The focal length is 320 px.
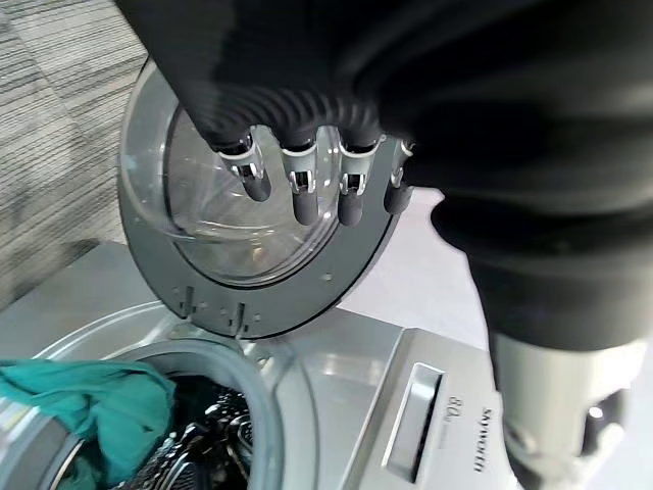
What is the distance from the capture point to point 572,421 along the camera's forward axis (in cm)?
6.9

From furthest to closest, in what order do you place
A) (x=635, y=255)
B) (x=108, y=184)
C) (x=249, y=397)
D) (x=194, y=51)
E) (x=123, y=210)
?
1. (x=108, y=184)
2. (x=123, y=210)
3. (x=249, y=397)
4. (x=194, y=51)
5. (x=635, y=255)

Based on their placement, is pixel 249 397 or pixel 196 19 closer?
pixel 196 19

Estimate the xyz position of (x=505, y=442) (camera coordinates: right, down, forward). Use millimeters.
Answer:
(46, 48, 85)

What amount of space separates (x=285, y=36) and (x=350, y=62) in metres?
0.01

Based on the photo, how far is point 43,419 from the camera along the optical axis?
38.7cm

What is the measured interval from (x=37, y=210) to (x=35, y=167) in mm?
76

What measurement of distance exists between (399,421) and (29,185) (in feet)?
2.31

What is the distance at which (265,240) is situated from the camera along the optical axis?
14.99 inches

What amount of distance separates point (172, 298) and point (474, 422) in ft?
1.31

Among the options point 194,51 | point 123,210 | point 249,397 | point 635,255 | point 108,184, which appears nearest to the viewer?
point 635,255

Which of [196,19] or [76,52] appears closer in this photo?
[196,19]

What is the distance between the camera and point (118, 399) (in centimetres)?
39.4

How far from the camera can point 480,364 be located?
0.35 metres

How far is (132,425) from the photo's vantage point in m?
0.39

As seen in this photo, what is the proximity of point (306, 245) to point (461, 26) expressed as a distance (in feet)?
1.03

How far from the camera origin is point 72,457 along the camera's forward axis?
1.250ft

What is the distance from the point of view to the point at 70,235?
60.6 cm

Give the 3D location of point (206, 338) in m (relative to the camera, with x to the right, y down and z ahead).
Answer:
(-0.172, 0.102, 0.431)

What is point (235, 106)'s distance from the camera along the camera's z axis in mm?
85

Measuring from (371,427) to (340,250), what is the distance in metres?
0.18

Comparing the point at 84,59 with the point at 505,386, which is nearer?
the point at 505,386

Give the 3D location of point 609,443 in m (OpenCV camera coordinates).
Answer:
(0.064, 0.042, 0.073)
